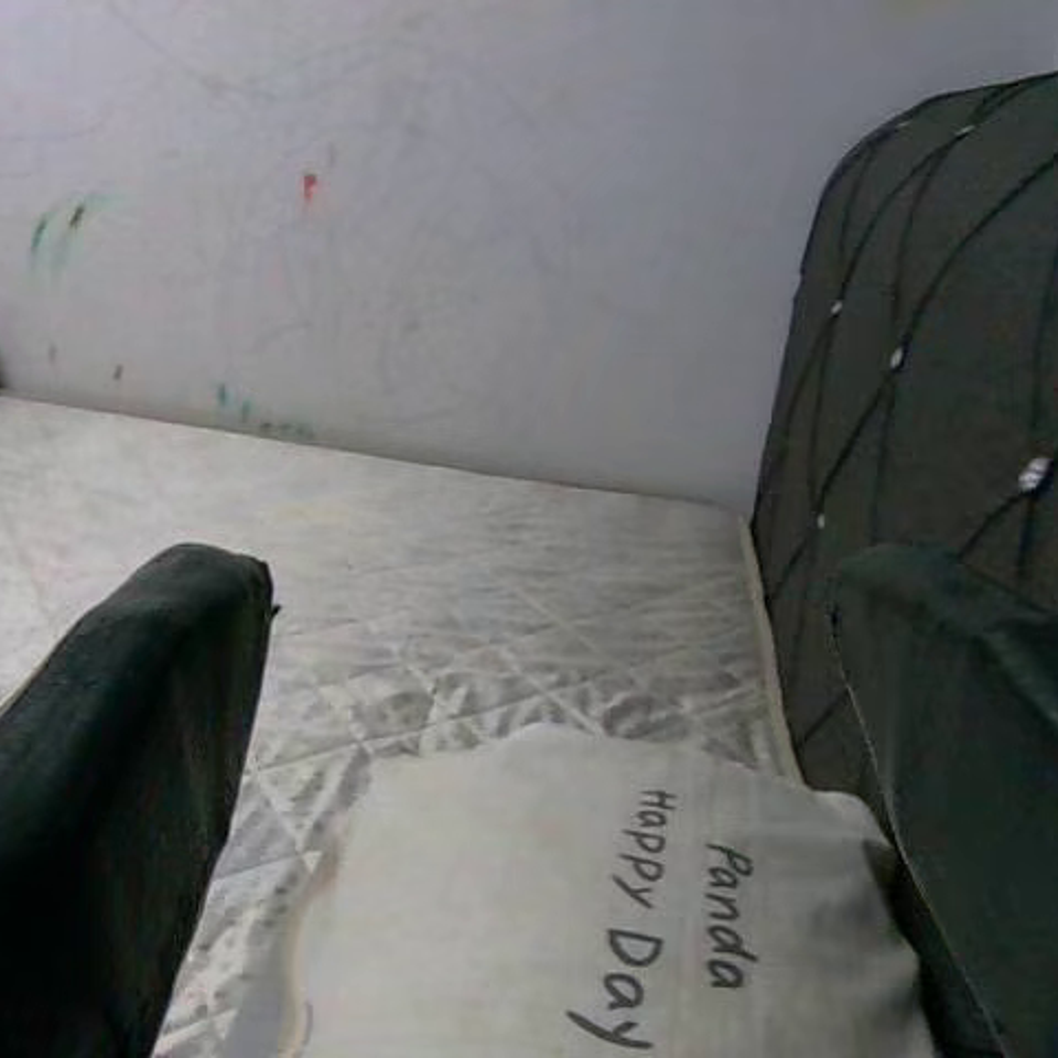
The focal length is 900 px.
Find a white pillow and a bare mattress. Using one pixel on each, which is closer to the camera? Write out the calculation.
White pillow: pixel (556, 891), depth ≈ 40.0 cm
Bare mattress: pixel (468, 607), depth ≈ 94.4 cm
Comparison: 40.0 < 94.4
Answer: white pillow
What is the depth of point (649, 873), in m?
0.415
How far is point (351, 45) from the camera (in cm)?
116.5
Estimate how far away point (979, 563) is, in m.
0.454
